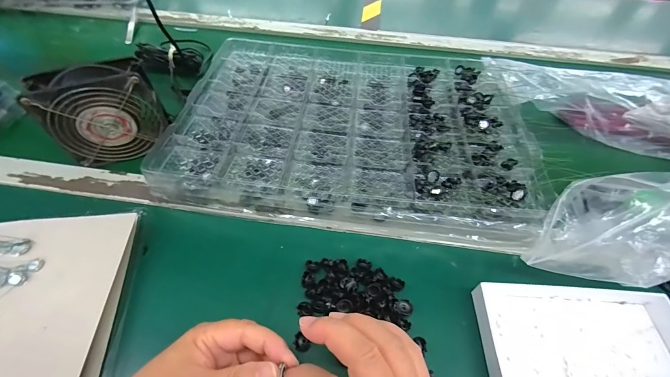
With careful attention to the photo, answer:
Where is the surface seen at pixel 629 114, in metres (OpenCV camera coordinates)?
(0.432, -0.108, 0.464)

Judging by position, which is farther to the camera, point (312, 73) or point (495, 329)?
point (312, 73)

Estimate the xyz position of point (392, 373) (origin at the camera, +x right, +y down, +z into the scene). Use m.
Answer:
(0.030, 0.097, 0.166)

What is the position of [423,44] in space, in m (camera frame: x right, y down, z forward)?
(0.183, -0.299, 0.654)

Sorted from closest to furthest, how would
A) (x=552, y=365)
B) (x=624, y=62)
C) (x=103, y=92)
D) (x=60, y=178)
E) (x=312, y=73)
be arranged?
(x=552, y=365)
(x=103, y=92)
(x=60, y=178)
(x=312, y=73)
(x=624, y=62)

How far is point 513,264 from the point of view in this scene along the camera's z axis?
340 millimetres

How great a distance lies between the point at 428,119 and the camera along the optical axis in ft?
1.423

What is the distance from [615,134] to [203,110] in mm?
602

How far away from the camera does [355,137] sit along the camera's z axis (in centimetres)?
41.5

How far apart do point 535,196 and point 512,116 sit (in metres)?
0.133

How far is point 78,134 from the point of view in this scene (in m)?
0.381

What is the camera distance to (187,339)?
21.2cm

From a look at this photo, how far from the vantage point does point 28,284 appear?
0.978 feet

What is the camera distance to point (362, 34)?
25.68 inches

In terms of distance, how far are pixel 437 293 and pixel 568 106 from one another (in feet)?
1.296

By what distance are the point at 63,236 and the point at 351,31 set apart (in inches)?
23.30

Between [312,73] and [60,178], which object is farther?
[312,73]

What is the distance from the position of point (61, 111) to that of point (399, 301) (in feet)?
1.381

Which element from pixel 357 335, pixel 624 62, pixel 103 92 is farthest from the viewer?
pixel 624 62

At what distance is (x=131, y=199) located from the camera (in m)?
0.384

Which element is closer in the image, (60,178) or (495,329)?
(495,329)

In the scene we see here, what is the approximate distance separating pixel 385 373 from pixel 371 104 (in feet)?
1.234

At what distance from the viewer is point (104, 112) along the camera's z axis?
0.373 m
